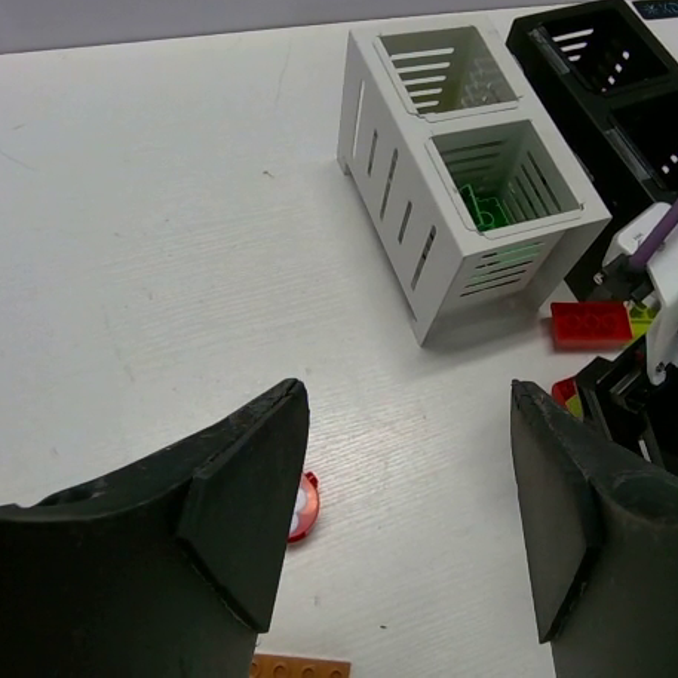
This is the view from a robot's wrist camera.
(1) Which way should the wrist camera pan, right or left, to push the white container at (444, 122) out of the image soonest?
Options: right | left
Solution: left
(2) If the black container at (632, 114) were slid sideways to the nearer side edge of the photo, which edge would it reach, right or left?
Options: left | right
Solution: right
